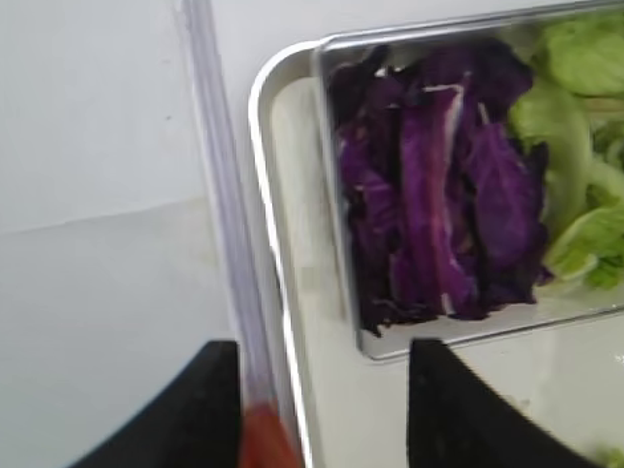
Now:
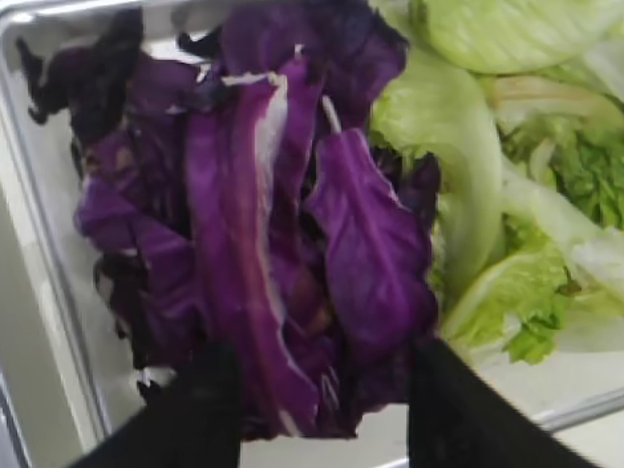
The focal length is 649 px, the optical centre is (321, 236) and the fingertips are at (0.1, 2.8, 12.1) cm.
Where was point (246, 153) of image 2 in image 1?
[439, 128]
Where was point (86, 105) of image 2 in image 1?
[345, 101]
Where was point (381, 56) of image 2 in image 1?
[516, 80]
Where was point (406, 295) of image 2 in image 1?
[525, 227]
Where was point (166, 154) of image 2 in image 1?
[385, 132]
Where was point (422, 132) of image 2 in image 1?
[539, 128]
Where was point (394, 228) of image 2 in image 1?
[520, 185]
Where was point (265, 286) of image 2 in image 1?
[443, 209]
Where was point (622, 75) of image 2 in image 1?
out of view
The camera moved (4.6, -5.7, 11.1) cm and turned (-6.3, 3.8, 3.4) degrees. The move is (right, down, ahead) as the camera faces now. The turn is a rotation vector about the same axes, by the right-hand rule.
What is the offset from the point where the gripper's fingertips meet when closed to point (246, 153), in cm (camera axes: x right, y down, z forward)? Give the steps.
Match in image 1: (439, 128)
Lens distortion: small
Corrected for the turn = (439, 128) rotated by (6.3, -3.8, -3.4) degrees = (389, 49)
Shift in x = 389 - 246 = 143 px
Pixels from centre = 389 - 321 = 68 px
Depth = (focal length * move right - pixels from centre * move ahead) / shift = (649 * 4.6 - 68 * 11.1) / 143 = (2985.4 - 754.8) / 143 = 2230.6 / 143 = 15.6 cm
Right of the camera = (x - centre x) * depth / focal length = (246 - 321) * 15.6 / 649 = -1.8 cm
Down from the camera = (y - centre y) * depth / focal length = (153 - 236) * 15.6 / 649 = -2.0 cm
From the fingertips = (right, down, depth) - fingertips = (-1.8, -2.0, 15.6) - (0.1, 2.8, 12.1) = (-1.9, -4.8, 3.5) cm
Between the fingers? no
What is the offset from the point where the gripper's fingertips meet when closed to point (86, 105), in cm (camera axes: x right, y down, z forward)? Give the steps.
Match in image 1: (345, 101)
Lens distortion: small
Corrected for the turn = (345, 101) rotated by (6.3, -3.8, -3.4) degrees = (292, 25)
Shift in x = 292 - 86 = 206 px
Pixels from centre = 292 - 321 = -29 px
Depth = (focal length * move right - pixels from centre * move ahead) / shift = (649 * 4.6 - (-29) * 11.1) / 206 = (2985.4 - (-321.9)) / 206 = 3307.3 / 206 = 16.1 cm
Right of the camera = (x - centre x) * depth / focal length = (86 - 321) * 16.1 / 649 = -5.8 cm
Down from the camera = (y - centre y) * depth / focal length = (105 - 236) * 16.1 / 649 = -3.2 cm
From the fingertips = (right, down, depth) - fingertips = (-5.8, -3.2, 16.1) - (0.1, 2.8, 12.1) = (-5.9, -6.0, 4.0) cm
Between the fingers? no
